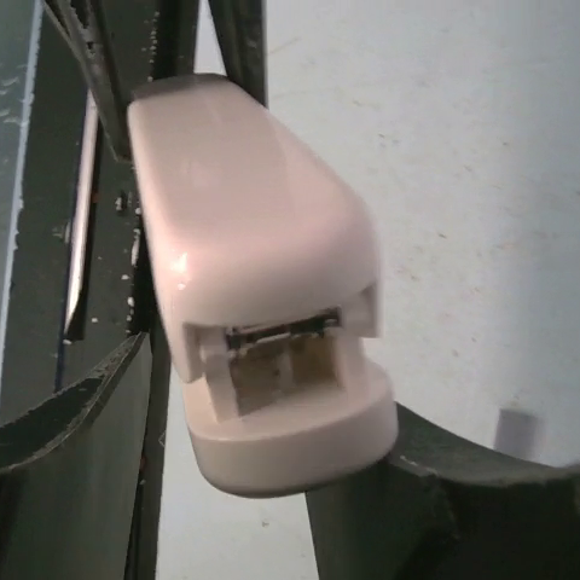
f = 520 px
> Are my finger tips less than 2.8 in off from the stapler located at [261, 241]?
no
